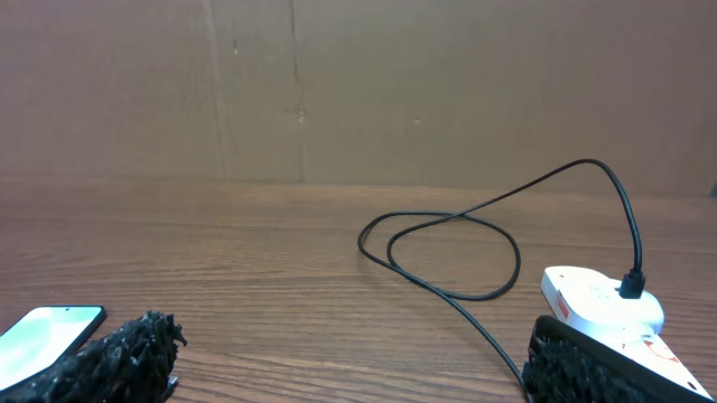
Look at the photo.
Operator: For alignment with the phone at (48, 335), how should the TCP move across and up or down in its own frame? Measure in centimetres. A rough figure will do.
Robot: left: 28 centimetres, down: 18 centimetres
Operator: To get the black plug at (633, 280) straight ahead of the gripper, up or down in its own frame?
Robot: down
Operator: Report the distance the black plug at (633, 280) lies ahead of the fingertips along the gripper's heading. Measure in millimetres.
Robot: 156 millimetres
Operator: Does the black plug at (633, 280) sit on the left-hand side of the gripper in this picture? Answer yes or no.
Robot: no
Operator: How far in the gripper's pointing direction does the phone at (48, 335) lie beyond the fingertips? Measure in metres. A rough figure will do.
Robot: 0.17 metres
